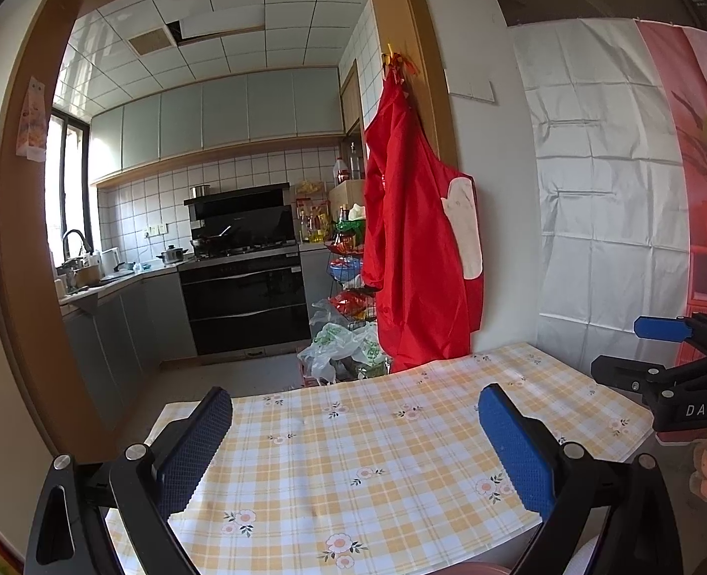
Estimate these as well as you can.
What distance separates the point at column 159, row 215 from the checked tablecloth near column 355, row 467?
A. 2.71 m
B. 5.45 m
A
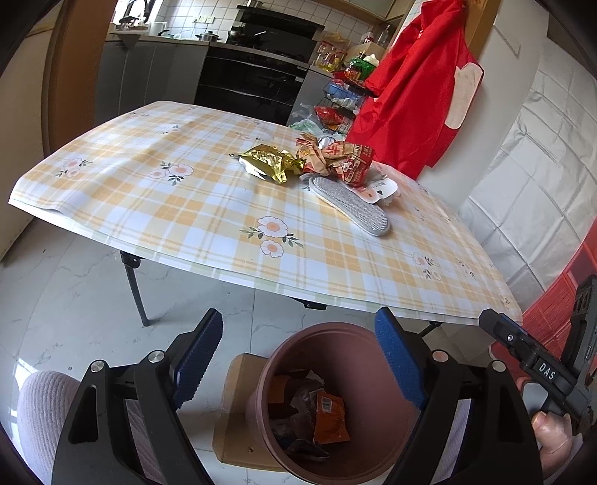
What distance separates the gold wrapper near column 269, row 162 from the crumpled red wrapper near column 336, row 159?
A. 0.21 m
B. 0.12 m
B
